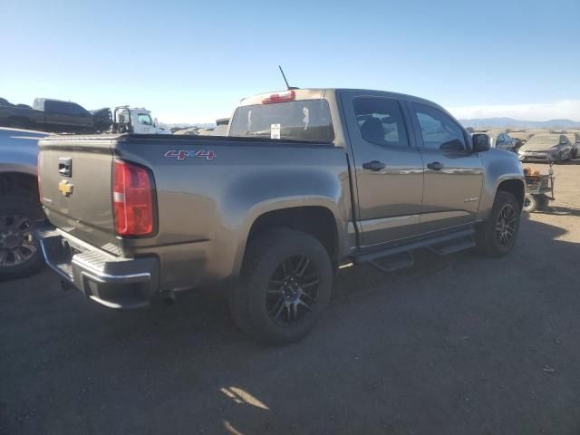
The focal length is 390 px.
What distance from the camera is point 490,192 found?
4887mm

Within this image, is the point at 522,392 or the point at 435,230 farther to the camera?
the point at 435,230

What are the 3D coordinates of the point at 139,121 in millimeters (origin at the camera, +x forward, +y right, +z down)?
(21281, -8146, -5162)

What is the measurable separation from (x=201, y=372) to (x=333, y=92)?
246 cm

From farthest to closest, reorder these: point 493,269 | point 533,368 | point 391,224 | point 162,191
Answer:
point 493,269, point 391,224, point 533,368, point 162,191

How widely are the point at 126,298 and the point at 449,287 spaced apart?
3.33 m

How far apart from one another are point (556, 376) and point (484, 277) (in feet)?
6.30

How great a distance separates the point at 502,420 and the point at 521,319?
1.53 meters

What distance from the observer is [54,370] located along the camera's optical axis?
106 inches

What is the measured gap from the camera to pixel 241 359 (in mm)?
2863

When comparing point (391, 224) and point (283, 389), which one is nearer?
point (283, 389)

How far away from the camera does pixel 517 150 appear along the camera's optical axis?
2202 cm

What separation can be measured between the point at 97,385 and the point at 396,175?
287 centimetres

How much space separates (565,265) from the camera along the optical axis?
498 centimetres

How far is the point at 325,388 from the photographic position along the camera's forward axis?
255cm

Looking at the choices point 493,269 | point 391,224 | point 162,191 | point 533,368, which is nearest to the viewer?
point 162,191

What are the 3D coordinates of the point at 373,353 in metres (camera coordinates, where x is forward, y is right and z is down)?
(2.96, 0.63, 1.02)

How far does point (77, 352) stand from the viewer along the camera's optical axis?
2893 mm

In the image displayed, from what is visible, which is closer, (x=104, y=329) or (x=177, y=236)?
(x=177, y=236)

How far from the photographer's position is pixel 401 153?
12.1 feet

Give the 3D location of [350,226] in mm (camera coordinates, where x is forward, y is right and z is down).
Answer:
(3318, 507, 72)

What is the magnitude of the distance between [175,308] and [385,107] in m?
2.77

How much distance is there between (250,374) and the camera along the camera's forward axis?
8.82ft
